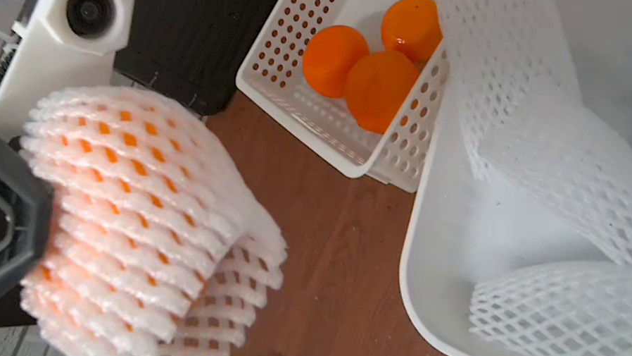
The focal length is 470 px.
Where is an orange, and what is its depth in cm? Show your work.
Pixel: (339, 45)
Edge pixels: (313, 88), (351, 28)
Size in pixels = √((351 − 313)² + (88 − 28)²) = 71 px
Actual size ≈ 7.1 cm
Distance from the camera = focal length × actual size / size in pixels = 470 × 7.1 / 71 = 47.0 cm
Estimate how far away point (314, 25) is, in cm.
58.5
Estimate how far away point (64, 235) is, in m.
0.124
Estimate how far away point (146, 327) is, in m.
0.105
